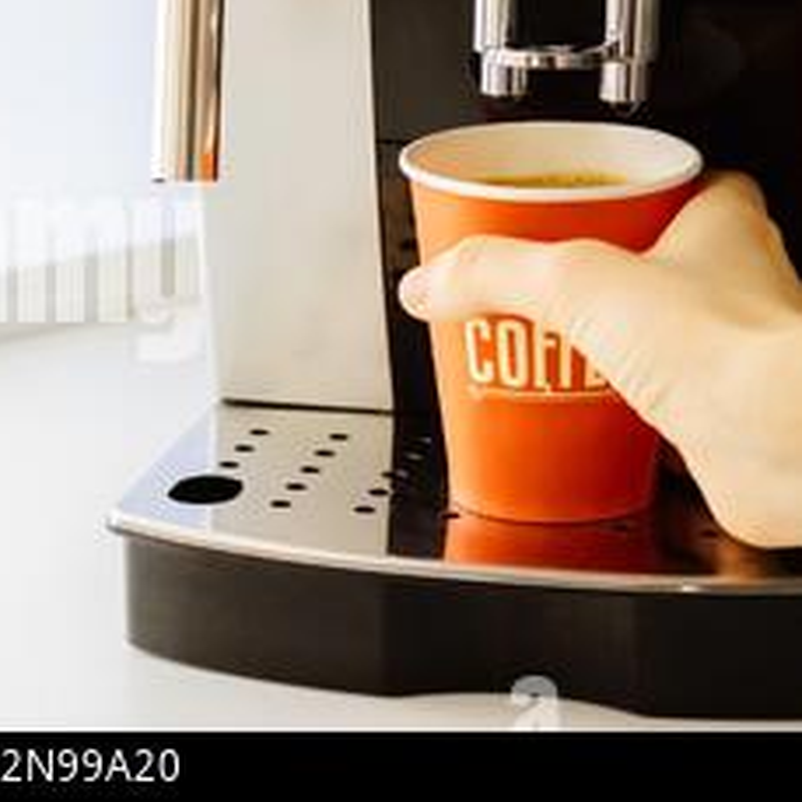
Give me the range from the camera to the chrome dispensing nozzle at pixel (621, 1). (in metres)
Approx. 1.29 meters.
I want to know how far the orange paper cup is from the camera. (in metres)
Approx. 1.28 meters.
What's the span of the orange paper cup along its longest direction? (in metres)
Approx. 0.10 meters.
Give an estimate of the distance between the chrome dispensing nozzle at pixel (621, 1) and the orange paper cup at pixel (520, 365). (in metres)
Approx. 0.10 meters.
